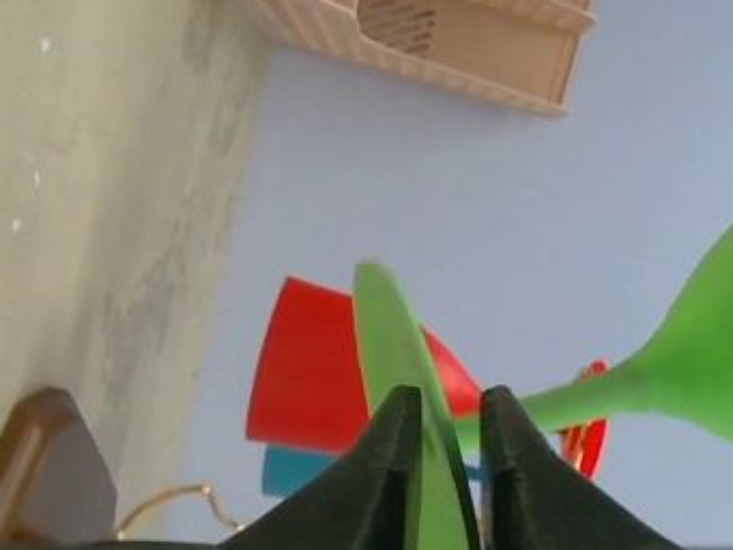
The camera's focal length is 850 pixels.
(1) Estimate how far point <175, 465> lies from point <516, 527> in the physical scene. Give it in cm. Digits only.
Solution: 78
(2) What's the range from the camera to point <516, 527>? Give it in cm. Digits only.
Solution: 8
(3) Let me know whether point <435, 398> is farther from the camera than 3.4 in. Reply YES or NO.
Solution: YES
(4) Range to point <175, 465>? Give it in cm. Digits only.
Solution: 83
